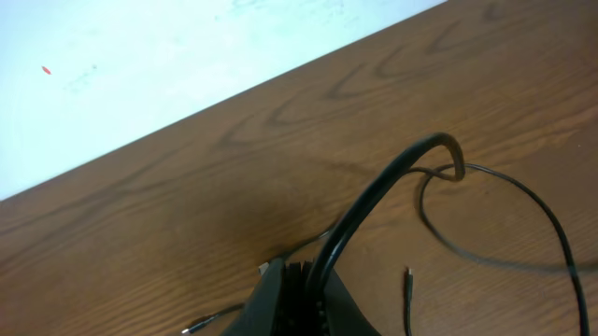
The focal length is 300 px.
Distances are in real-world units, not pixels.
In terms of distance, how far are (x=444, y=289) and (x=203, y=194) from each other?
34.2 centimetres

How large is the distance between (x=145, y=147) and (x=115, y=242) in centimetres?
17.4

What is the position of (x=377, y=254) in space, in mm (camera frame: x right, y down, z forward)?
(92, 103, 363)

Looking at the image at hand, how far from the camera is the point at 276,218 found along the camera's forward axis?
412mm

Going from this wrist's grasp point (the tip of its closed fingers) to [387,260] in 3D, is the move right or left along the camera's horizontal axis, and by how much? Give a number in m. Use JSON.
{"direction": "right", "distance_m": 0.102}

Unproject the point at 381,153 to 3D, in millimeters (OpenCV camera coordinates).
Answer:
(116, -21, 439)

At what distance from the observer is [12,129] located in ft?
1.473

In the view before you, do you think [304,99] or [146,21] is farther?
[304,99]

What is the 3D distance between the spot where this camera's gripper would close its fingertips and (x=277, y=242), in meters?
0.306

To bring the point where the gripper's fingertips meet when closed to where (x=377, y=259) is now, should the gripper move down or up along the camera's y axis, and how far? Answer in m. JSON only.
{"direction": "down", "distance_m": 0.075}

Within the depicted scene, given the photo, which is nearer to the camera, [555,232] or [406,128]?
[555,232]

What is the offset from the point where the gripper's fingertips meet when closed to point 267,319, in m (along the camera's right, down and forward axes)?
(-0.006, -0.004, -0.035)

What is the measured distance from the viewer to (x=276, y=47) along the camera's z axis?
1.736 feet

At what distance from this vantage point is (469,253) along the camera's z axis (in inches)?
13.54

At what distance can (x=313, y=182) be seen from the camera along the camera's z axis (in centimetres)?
43.3

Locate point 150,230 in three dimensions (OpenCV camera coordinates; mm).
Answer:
(-218, 90, 438)

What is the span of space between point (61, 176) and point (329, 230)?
0.488 metres

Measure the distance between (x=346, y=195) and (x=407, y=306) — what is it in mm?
152

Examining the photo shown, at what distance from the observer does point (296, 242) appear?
38.9 cm

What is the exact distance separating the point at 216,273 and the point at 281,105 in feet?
0.954

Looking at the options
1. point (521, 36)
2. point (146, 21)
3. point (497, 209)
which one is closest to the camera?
point (497, 209)

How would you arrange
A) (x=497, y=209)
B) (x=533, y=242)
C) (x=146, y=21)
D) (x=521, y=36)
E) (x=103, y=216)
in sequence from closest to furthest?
(x=533, y=242) → (x=497, y=209) → (x=146, y=21) → (x=103, y=216) → (x=521, y=36)

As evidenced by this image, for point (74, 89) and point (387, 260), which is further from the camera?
point (74, 89)

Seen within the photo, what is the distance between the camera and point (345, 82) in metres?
0.532

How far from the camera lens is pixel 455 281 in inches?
13.04

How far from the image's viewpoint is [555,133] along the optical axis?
40.6 cm

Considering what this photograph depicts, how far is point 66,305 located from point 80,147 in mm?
257
